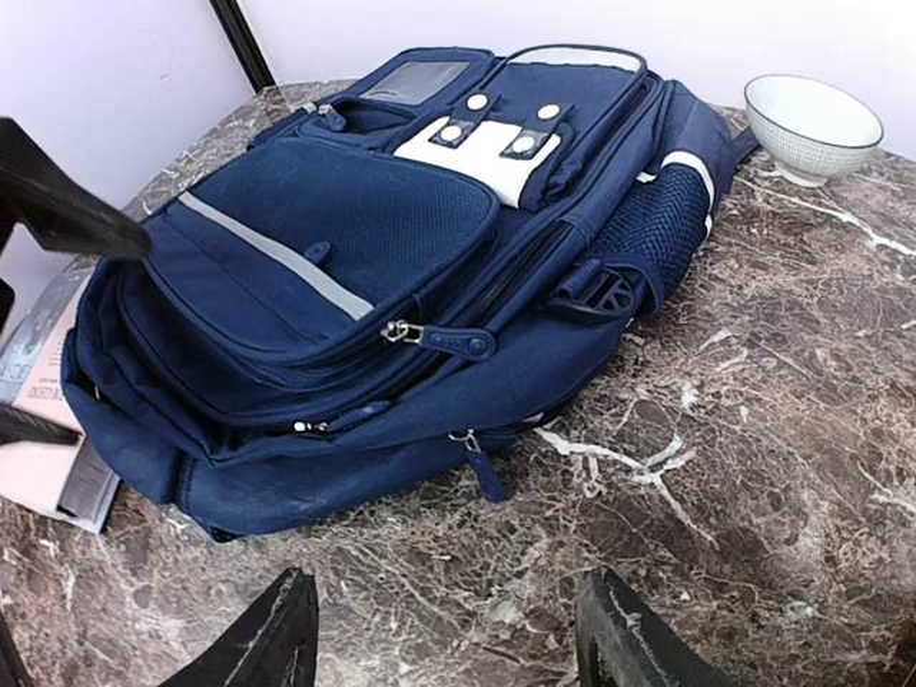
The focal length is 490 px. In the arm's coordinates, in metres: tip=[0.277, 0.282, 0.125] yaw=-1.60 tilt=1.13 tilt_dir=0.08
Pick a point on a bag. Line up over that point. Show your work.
Bag: at (390, 289)
Going straight down, the gripper lands at: (509, 634)
Gap right in the image ≈ -0.033 m
Gap up in the image ≈ 0.131 m
Image right, in the arm's axes = (cos(yaw), sin(yaw)) = (cos(-1.60), sin(-1.60)) = (-0.029, -1.000)
Image up, in the arm's axes = (-sin(yaw), cos(yaw)) = (1.000, -0.029)
Move = gap right · image right + gap up · image up = -0.033 · (-0.029, -1.000) + 0.131 · (1.000, -0.029) = (0.132, 0.029) m
Goal = tip + move = (0.277, 0.282) + (0.132, 0.029) = (0.409, 0.311) m
Distance to move = √(0.132² + 0.029²) = 0.135 m
Lined up before the move (within 0.02 m)? 0.135 ≥ 0.02, so no
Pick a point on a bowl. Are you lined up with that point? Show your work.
Bowl: at (793, 110)
Going straight down, the gripper lands at: (509, 634)
Gap right in the image ≈ 0.268 m
Gap up in the image ≈ 0.309 m
Image right, in the arm's axes = (cos(yaw), sin(yaw)) = (cos(-1.60), sin(-1.60)) = (-0.029, -1.000)
Image up, in the arm's axes = (-sin(yaw), cos(yaw)) = (1.000, -0.029)
Move = gap right · image right + gap up · image up = 0.268 · (-0.029, -1.000) + 0.309 · (1.000, -0.029) = (0.301, -0.277) m
Goal = tip + move = (0.277, 0.282) + (0.301, -0.277) = (0.578, 0.005) m
Distance to move = √(0.301² + (-0.277)²) = 0.409 m
Lined up (within 0.02 m)? 0.409 ≥ 0.02, so no
